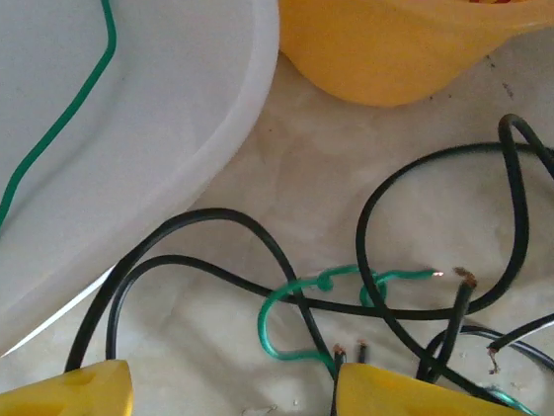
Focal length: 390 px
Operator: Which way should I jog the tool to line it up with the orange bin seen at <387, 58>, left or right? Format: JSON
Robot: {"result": "right"}
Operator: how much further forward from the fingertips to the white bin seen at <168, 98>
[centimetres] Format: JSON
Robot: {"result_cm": 8.5}
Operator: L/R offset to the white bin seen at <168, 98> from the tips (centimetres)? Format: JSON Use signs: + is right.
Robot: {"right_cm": -2.5}
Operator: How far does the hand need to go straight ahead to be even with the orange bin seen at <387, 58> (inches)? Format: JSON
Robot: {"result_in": 2.0}
